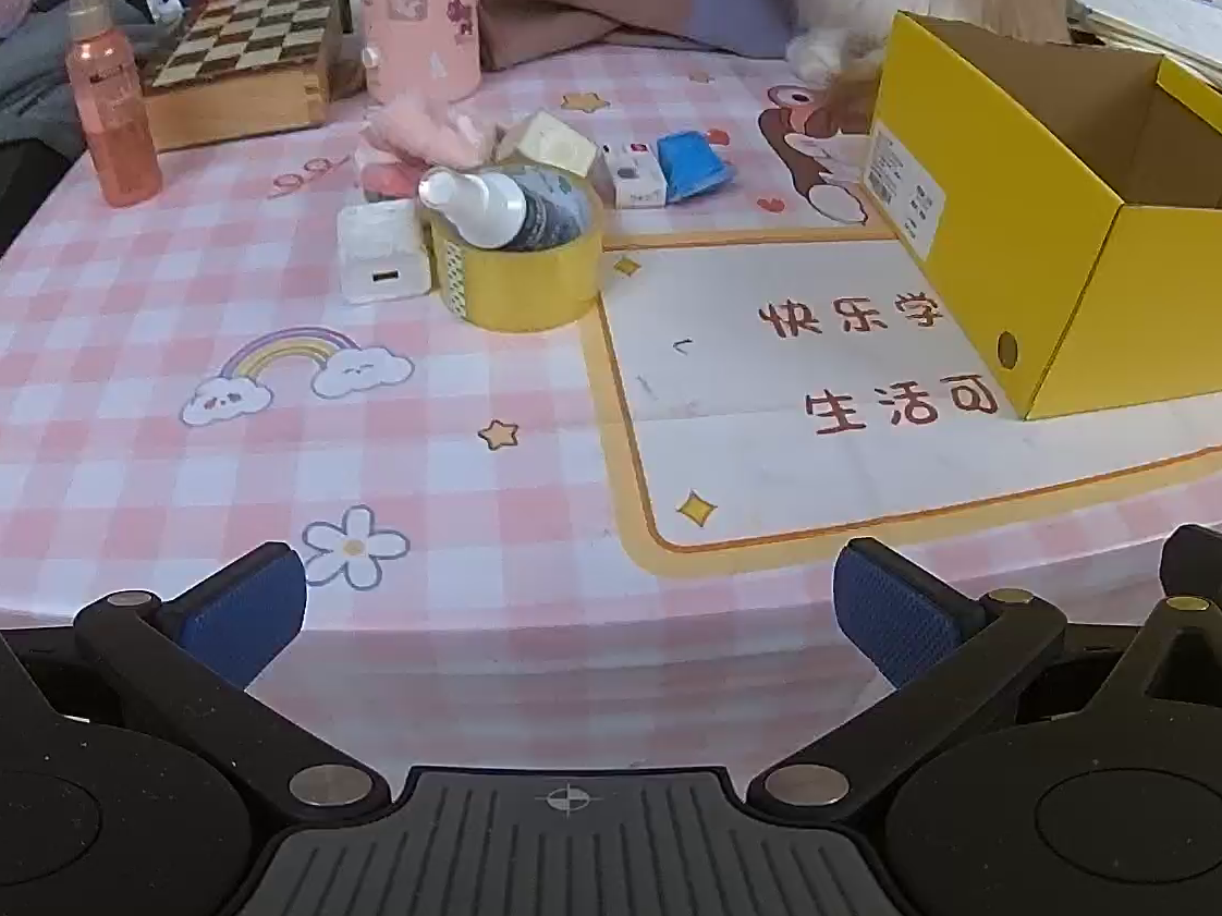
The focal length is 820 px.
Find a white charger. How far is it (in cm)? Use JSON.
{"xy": [381, 253], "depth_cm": 38.6}
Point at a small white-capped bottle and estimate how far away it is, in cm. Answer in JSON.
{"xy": [498, 203], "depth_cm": 34.6}
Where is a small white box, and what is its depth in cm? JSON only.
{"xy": [636, 173], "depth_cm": 47.3}
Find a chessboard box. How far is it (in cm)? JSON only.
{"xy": [256, 57], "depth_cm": 54.2}
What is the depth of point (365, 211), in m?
0.41
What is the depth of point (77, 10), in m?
0.39
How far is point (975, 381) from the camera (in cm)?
36.3
